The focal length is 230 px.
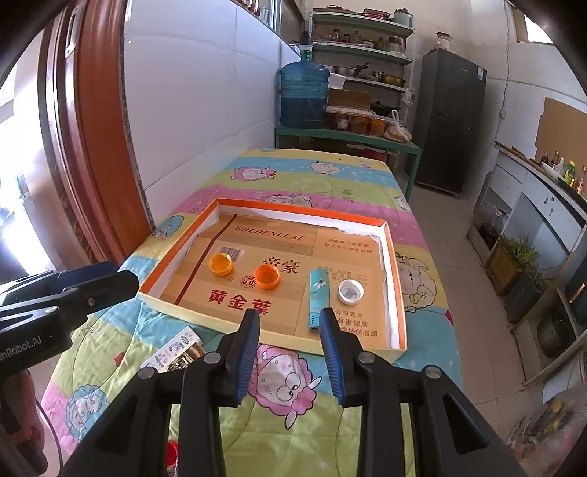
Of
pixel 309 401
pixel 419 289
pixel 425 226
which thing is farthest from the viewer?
pixel 425 226

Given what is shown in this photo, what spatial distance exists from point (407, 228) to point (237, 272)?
324 millimetres

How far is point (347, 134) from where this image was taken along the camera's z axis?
1.034 m

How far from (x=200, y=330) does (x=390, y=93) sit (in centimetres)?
255.5

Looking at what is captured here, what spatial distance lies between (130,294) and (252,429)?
5.91 inches

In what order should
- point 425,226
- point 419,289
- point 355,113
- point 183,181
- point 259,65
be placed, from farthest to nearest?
point 425,226 > point 355,113 > point 259,65 > point 183,181 > point 419,289

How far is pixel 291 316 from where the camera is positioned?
0.810 feet

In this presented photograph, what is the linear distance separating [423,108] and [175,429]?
2.475 m

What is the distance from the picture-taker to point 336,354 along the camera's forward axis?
8.4 centimetres

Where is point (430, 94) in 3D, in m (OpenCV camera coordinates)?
(1.262, -1.470, 1.340)

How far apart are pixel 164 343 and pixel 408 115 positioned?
8.206 feet

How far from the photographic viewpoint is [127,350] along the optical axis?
0.194 meters

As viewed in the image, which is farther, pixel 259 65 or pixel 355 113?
pixel 355 113

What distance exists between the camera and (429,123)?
1.498 meters

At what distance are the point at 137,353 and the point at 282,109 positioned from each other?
1267 mm

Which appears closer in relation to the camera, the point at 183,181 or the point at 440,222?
the point at 183,181

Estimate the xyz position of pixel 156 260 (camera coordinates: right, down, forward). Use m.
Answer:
(-0.210, 0.006, 0.306)

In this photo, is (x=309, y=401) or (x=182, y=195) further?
(x=182, y=195)

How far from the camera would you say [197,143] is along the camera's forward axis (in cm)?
45.8

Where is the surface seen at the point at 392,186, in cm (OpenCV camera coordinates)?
(27.4, -18.8, 54.6)

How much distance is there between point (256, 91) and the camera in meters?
0.714

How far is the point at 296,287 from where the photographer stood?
275 millimetres

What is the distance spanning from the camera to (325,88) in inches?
37.46
